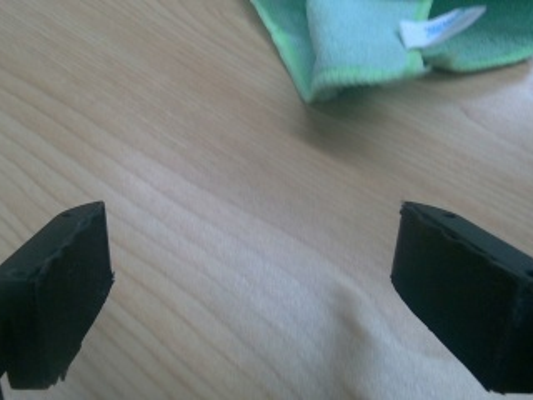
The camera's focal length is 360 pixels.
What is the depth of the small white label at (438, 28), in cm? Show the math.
Actual size ≈ 3.4 cm
Opposite edges: (402, 36), (476, 20)
Size in pixels = √((476 - 402)² + (36 - 20)²) = 76 px
Depth = focal length × actual size / size in pixels = 360 × 3.4 / 76 = 16.1 cm
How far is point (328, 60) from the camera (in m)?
0.149
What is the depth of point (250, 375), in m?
0.120
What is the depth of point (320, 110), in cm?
17.0
